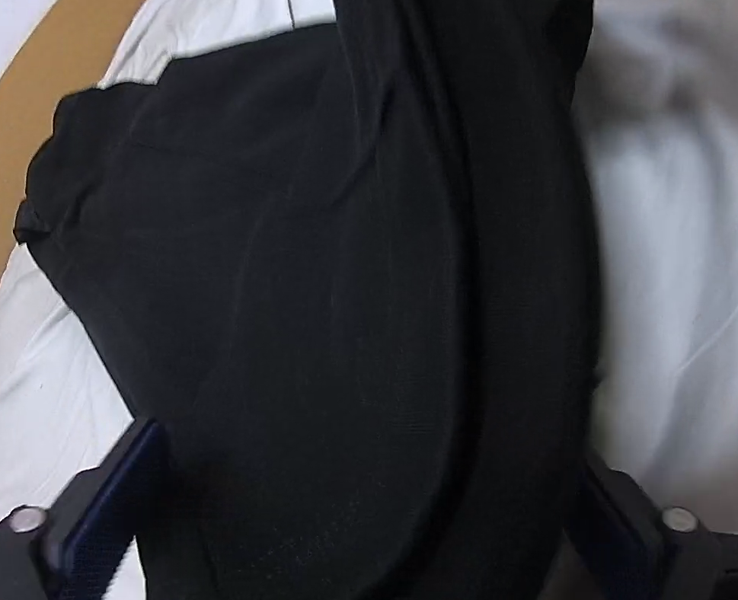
### Which of point x=87, y=364 or point x=691, y=326 is the shorter distance from the camera?
point x=691, y=326

### Now determine: point x=655, y=142 or point x=569, y=579, which is farther from the camera?
point x=655, y=142

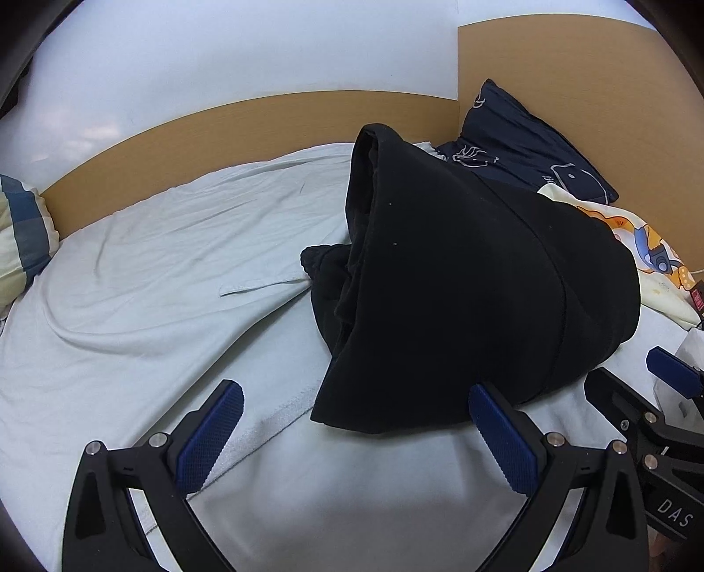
### Which of point x=147, y=174 or point x=283, y=320 is the shorter distance from the camera?
point x=283, y=320

### Now determine: point x=452, y=108 or point x=461, y=265, which is farther from the camera?
point x=452, y=108

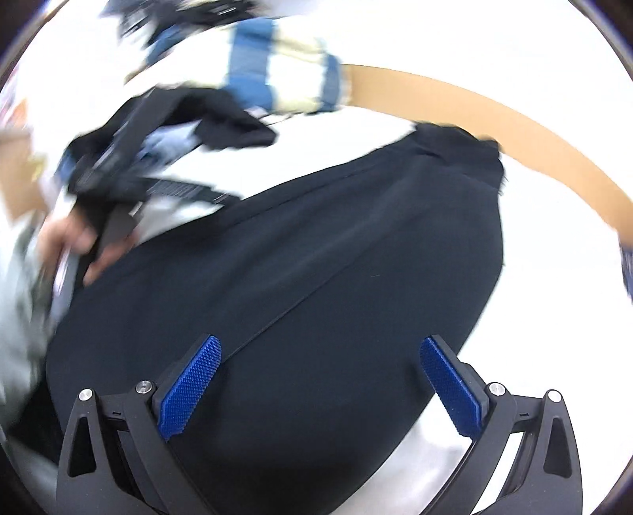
### Which of point x=456, y=120 or point x=127, y=161 is the shorter distance from the camera?
point x=127, y=161

### Now determine: point x=321, y=130 or point x=470, y=324, which is farther from the camera?
point x=321, y=130

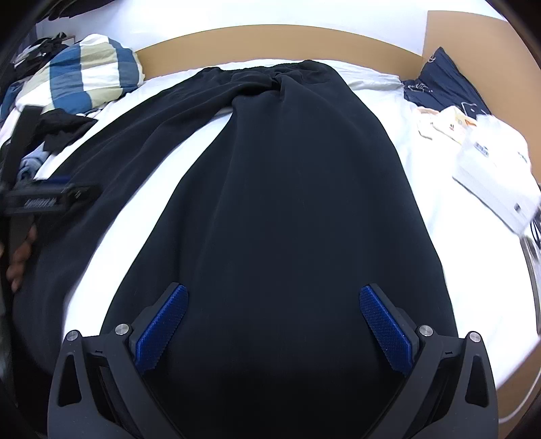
### Which of point x=301, y=360 or point x=226, y=182 is the shorter distance from the camera?
point x=301, y=360

### Now determine: point x=278, y=293 or point x=398, y=96, which is farther from the camera?
point x=398, y=96

